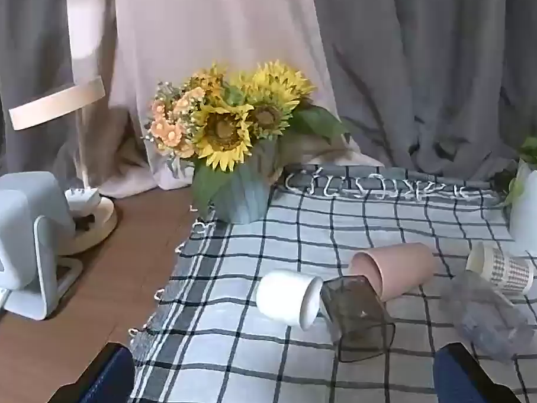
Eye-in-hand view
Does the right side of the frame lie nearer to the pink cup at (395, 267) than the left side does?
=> yes
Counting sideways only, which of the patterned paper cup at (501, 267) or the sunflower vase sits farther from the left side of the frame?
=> the patterned paper cup
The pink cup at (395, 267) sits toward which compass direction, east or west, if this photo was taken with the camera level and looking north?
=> east
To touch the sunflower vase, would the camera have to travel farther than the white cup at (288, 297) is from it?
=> yes
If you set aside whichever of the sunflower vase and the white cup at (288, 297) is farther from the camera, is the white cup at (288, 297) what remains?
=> yes
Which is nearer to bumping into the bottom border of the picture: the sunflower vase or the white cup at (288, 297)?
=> the white cup
